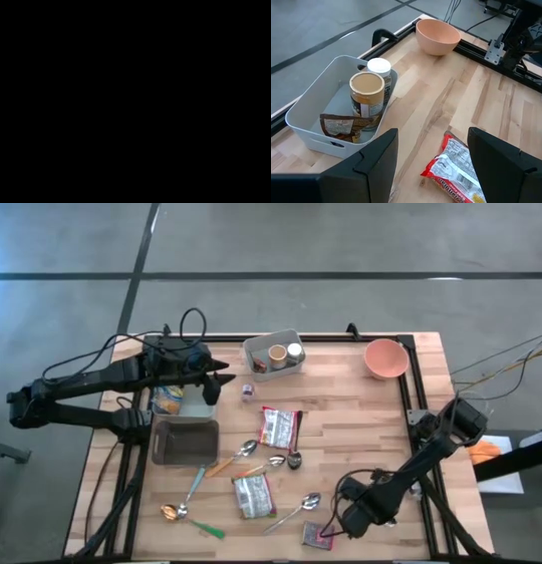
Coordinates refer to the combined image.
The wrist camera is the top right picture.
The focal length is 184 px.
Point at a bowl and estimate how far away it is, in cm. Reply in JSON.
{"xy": [437, 35], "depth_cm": 64.1}
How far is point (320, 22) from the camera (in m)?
2.141
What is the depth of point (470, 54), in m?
0.650
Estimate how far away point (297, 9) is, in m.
2.224
